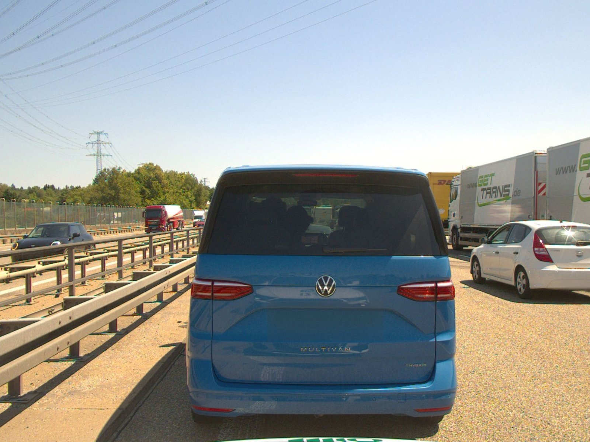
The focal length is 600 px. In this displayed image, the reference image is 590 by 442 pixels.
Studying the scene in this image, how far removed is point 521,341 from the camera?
24.3ft

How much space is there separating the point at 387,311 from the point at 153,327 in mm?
4830

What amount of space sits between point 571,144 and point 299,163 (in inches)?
606

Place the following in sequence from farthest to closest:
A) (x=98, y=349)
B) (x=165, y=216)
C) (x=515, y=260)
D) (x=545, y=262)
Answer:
(x=165, y=216), (x=515, y=260), (x=545, y=262), (x=98, y=349)

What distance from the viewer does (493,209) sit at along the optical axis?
23.5 m

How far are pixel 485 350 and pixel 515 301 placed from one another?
14.7 ft

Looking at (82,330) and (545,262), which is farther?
(545,262)

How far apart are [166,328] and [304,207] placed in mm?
4233

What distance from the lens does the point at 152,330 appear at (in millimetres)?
7544

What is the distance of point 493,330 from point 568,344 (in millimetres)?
1073

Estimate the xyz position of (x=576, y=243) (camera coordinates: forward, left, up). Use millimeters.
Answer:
(11040, -5259, -406)

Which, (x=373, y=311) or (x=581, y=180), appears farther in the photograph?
(x=581, y=180)

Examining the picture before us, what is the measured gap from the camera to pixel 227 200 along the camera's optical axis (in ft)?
12.9

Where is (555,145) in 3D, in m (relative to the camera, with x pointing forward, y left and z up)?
(18.49, -8.14, 2.26)

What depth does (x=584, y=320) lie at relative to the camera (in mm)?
8978

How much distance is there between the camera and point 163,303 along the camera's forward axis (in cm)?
980

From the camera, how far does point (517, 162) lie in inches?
836

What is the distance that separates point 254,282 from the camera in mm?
3756

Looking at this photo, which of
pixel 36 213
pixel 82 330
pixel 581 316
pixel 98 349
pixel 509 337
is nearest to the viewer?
pixel 82 330

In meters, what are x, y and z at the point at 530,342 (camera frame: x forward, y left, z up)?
(7.37, -2.94, -1.44)

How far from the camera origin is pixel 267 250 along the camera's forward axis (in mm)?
3798

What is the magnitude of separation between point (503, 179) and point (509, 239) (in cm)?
1063
